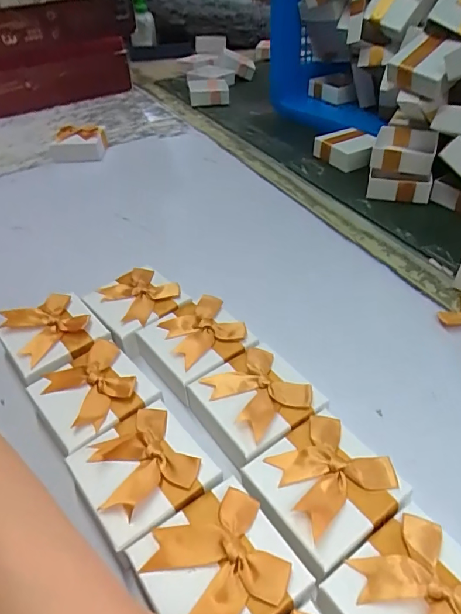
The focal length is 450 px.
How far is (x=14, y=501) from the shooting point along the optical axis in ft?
0.604

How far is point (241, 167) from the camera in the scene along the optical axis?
0.637 meters

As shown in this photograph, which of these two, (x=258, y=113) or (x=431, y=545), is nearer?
(x=431, y=545)

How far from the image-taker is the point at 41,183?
66.6 cm

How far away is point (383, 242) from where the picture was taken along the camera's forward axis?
46.9 cm

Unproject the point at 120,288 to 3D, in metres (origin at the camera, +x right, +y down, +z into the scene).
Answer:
(-0.097, -0.016, 0.401)

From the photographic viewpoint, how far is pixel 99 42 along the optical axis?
2.592ft

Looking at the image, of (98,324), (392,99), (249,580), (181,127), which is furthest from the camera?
(181,127)

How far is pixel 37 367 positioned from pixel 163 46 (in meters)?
1.157

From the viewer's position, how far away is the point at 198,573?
8.90 inches

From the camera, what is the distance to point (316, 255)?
0.595 metres

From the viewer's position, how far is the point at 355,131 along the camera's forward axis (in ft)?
2.014

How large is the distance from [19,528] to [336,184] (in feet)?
1.783

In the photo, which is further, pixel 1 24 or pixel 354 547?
pixel 1 24

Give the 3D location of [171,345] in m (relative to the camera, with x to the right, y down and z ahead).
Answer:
(-0.045, 0.029, 0.343)

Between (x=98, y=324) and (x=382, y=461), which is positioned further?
(x=98, y=324)

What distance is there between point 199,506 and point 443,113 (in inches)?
19.24

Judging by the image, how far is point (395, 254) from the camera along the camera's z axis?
45.4cm

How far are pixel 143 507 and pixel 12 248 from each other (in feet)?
1.960

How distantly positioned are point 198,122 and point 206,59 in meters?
0.322

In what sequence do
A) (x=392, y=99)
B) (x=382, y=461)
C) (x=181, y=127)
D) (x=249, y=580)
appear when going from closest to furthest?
(x=249, y=580) < (x=382, y=461) < (x=392, y=99) < (x=181, y=127)

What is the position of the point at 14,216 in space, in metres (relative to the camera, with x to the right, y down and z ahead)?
(-0.330, -0.139, 0.696)

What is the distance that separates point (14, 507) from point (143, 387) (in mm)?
149
